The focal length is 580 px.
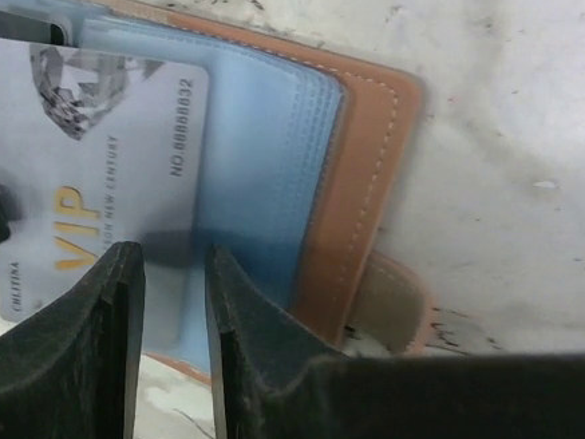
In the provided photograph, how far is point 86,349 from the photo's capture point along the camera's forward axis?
7.9 centimetres

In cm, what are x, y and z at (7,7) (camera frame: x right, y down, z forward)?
(-7.4, -5.5, 13.8)

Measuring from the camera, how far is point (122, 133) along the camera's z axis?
0.134m

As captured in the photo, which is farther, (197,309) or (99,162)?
(197,309)

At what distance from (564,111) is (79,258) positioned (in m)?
0.118

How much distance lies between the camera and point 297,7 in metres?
0.122

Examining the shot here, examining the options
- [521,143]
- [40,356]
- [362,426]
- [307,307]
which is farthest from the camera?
[307,307]

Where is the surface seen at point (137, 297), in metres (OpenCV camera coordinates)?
(-0.035, 0.018, 0.129)

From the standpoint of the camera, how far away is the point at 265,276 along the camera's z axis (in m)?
0.148

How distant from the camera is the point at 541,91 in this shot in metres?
0.114

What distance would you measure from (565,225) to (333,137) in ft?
0.157

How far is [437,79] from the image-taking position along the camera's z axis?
11.9 centimetres

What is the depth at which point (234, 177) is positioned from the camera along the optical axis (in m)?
0.138

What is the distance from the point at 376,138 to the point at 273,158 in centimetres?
2.3

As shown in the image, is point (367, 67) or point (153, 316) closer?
point (367, 67)

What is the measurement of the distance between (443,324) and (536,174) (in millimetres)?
41

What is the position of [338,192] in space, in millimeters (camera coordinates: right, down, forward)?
(10, -6, 134)

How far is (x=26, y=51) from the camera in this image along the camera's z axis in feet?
0.418

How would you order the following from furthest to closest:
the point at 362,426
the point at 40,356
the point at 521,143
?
the point at 521,143 → the point at 40,356 → the point at 362,426

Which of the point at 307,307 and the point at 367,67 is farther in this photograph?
the point at 307,307

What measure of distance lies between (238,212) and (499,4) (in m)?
0.070

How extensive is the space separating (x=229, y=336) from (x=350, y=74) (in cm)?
6.3

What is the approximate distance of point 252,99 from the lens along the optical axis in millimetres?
129
